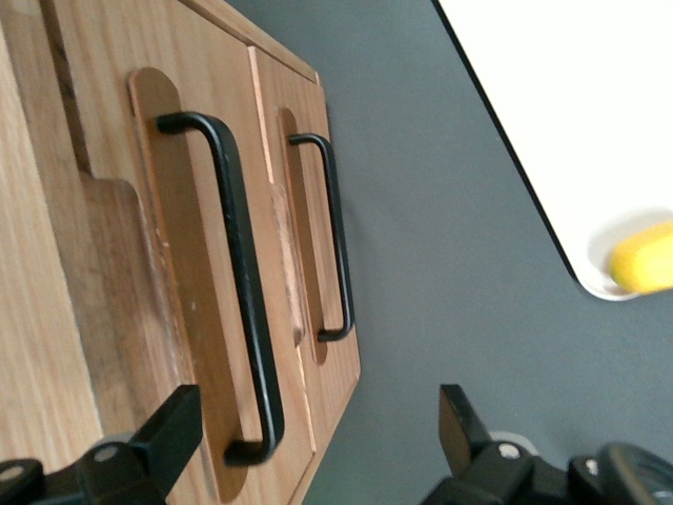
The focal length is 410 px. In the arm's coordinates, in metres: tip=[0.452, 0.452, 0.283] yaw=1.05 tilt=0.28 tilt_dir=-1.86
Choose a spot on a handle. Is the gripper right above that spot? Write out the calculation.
Handle: pixel (244, 452)
Where the gripper would land: (408, 249)
Gap right in the picture ~ -0.047 m
Gap up in the picture ~ -0.052 m
Picture right, in the arm's axes = (cos(yaw), sin(yaw)) = (cos(1.05), sin(1.05)) = (0.498, 0.867)
Picture up, in the arm's axes = (-sin(yaw), cos(yaw)) = (-0.867, 0.498)
Move = gap right * picture right + gap up * picture up = -0.047 * (0.498, 0.867) + (-0.052) * (-0.867, 0.498) = (0.022, -0.067) m
New position = tip + move = (0.452, 0.452) + (0.022, -0.067) = (0.474, 0.385) m
Distance to move = sqrt(0.022**2 + (-0.067)**2) = 0.071 m
Lined up (within 0.02 m)? 0.071 >= 0.02, so no
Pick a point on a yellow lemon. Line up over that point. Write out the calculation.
Yellow lemon: pixel (641, 260)
Where the gripper would land: (408, 249)
Gap right in the picture ~ 0.204 m
Gap up in the picture ~ 0.006 m (measured in the arm's xy plane; from this camera angle, the point appears below the landing spot)
Picture right, in the arm's axes = (cos(yaw), sin(yaw)) = (cos(1.05), sin(1.05)) = (0.498, 0.867)
Picture up, in the arm's axes = (-sin(yaw), cos(yaw)) = (-0.867, 0.498)
Move = gap right * picture right + gap up * picture up = 0.204 * (0.498, 0.867) + 0.006 * (-0.867, 0.498) = (0.096, 0.180) m
New position = tip + move = (0.452, 0.452) + (0.096, 0.180) = (0.548, 0.632) m
Distance to move = sqrt(0.096**2 + 0.180**2) = 0.204 m
Lined up to begin with (within 0.02 m)? 0.204 >= 0.02, so no
